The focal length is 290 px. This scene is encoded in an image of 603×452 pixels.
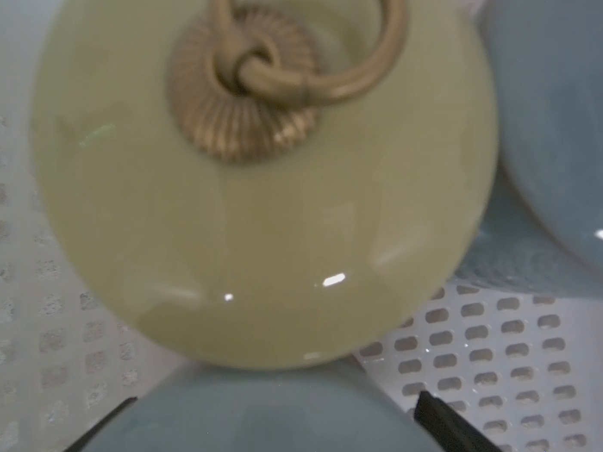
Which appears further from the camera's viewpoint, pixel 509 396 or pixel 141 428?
pixel 509 396

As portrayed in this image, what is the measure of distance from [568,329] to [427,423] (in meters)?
0.09

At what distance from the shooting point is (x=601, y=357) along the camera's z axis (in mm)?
124

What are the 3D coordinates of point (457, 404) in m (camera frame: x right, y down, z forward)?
(0.067, 0.072, 0.125)

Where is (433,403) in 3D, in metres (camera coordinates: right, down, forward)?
(0.038, 0.049, 0.084)

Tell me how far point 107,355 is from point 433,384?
0.488 feet

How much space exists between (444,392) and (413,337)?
2.5 centimetres

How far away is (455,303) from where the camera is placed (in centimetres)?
13.0

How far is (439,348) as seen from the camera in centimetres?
12.7

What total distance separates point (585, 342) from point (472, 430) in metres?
0.09

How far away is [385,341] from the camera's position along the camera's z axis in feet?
0.42

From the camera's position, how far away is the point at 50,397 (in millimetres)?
125

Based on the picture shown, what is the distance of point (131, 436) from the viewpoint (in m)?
0.05

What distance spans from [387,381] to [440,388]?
22mm

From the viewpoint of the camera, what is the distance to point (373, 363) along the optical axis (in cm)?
12.8

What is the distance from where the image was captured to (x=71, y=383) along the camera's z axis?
126 mm

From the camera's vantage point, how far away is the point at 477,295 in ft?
0.42

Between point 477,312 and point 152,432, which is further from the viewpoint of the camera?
point 477,312

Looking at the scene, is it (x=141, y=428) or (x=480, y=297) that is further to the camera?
(x=480, y=297)

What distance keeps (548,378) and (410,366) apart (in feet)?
0.18

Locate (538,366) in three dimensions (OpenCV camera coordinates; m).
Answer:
(0.100, 0.056, 0.125)
